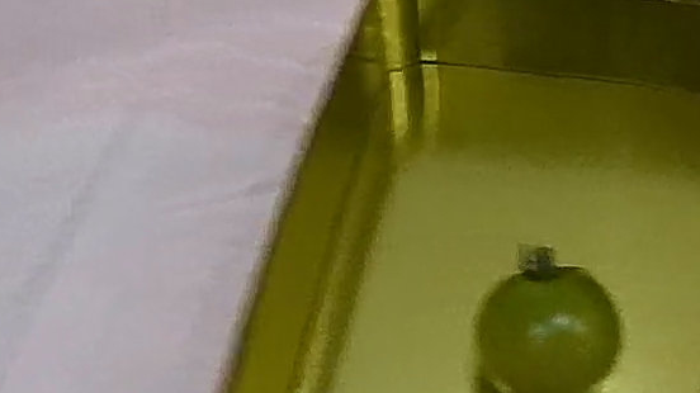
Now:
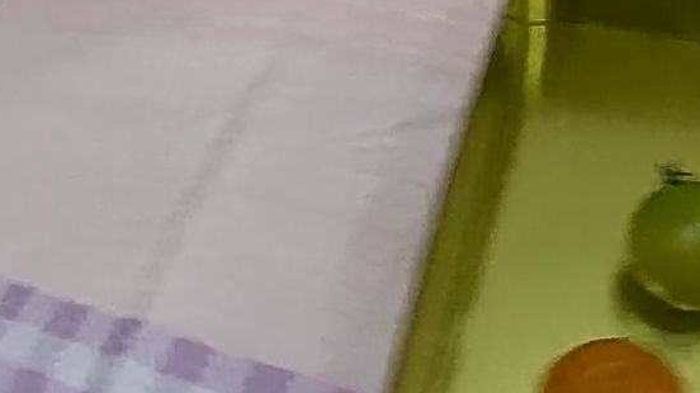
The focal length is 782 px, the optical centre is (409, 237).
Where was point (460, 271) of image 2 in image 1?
[299, 350]
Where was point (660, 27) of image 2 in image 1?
[528, 64]
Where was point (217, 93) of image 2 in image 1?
[73, 158]
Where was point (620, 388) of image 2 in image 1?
out of view
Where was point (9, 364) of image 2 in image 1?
out of view
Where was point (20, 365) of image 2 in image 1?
out of view
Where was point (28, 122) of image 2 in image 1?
out of view
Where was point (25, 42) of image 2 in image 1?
out of view
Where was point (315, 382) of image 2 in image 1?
out of view
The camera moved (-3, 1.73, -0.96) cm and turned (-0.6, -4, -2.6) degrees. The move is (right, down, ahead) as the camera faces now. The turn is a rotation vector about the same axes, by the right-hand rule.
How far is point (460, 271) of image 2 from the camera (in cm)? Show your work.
In image 1: (299, 350)
Lens distortion: small
Corrected for the turn = (299, 350) rotated by (0.6, 4, 2.6) degrees = (350, 337)
Disparity in x = 350 - 460 = -110 px
Pixels from centre = 350 - 409 = -59 px
Depth = (focal length · move right - pixels from centre · move ahead) / disparity = (782 · (-3) - (-59) · (-0.96)) / (-110) = (-2346 - 56.64) / (-110) = -2402.64 / (-110) = 21.8 cm
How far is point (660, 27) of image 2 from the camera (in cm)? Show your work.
In image 1: (528, 64)
Lens distortion: too large to triangulate
Depth ≈ 27.0 cm
